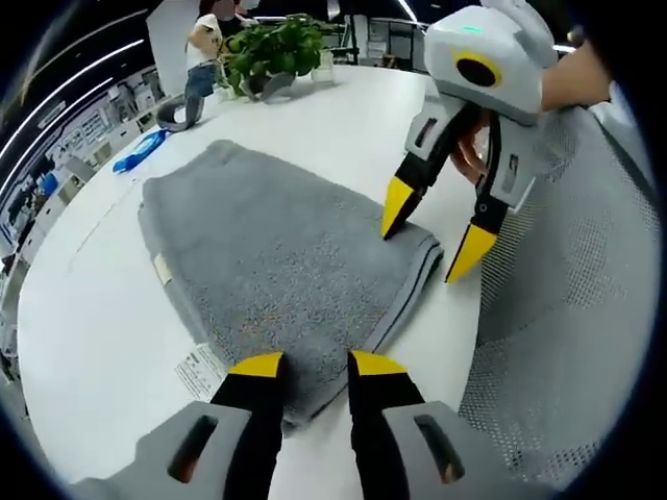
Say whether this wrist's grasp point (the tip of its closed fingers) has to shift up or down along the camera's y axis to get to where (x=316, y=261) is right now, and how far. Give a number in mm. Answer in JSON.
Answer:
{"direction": "up", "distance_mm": 44}

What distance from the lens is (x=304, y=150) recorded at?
290 mm

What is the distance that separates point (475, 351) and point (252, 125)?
0.502 metres

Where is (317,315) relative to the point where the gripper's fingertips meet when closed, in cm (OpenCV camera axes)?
(-0.2, -1.1, 1.5)

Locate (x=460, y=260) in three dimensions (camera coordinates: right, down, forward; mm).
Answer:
(93, 5, 131)

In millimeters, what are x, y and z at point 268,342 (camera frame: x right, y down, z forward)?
(-35, 55, 127)

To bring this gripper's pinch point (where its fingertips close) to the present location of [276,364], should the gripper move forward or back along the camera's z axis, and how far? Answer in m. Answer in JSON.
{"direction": "back", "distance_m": 0.032}

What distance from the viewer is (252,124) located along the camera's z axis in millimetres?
391

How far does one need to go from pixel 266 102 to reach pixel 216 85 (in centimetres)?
29.2

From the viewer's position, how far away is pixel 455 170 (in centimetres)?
25.5

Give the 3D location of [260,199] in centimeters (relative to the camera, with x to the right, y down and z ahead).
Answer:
(-6.6, -5.5, 21.5)

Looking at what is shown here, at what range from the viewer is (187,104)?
0.402m

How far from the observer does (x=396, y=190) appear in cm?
15.5

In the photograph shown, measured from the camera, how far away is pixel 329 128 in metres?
0.339

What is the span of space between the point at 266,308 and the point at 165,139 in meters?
0.652

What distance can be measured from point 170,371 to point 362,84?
2.944 ft

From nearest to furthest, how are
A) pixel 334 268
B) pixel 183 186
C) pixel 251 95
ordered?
pixel 334 268 → pixel 183 186 → pixel 251 95

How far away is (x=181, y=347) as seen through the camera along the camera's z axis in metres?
0.134

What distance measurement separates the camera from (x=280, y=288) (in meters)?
0.153

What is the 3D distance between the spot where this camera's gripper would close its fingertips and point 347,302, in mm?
33

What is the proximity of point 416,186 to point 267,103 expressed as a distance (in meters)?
0.562

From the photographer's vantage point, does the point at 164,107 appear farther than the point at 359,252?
Yes

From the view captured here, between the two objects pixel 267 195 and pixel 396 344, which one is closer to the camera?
pixel 396 344

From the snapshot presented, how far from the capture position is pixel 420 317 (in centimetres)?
14.2

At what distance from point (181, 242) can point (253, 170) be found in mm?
121

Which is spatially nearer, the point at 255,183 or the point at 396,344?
the point at 396,344

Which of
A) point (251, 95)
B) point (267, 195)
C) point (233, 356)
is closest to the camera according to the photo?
point (233, 356)
